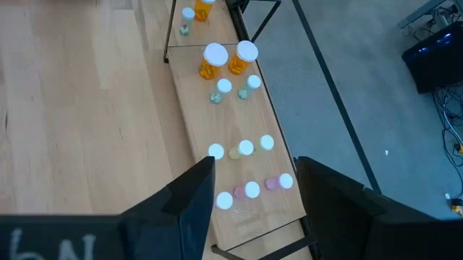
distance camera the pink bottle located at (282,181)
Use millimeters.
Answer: 404 mm.
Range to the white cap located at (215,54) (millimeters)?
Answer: 431 mm.
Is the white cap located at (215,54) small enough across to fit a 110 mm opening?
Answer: Yes.
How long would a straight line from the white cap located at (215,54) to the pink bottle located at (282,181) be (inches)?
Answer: 10.2 in.
